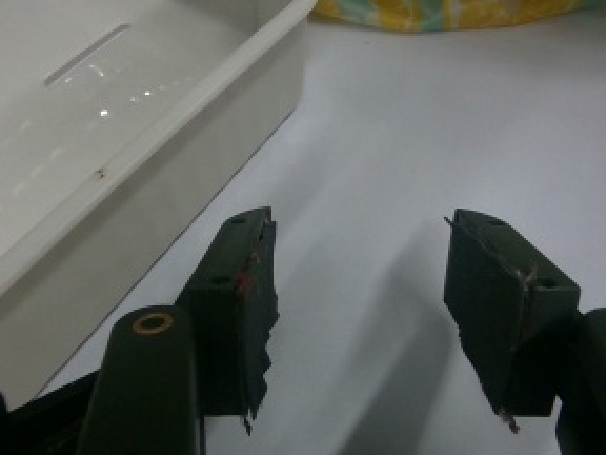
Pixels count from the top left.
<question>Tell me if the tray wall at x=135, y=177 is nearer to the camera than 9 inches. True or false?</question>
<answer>True.</answer>
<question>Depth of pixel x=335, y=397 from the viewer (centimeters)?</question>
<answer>It's roughly 10.3 centimeters from the lens.</answer>
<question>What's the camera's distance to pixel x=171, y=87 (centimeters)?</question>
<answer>Roughly 14.6 centimeters.</answer>
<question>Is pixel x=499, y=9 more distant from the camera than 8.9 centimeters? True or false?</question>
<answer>True.</answer>
